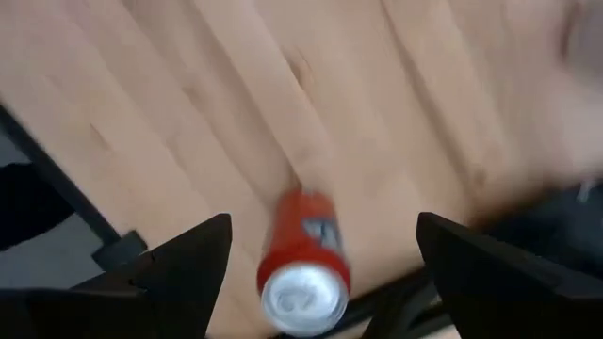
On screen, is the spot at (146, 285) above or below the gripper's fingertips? Below.
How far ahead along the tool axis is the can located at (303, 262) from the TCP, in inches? 2.4 in.
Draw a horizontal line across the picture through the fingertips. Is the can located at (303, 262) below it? Yes.
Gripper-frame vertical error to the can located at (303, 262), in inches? 2.4 in down.
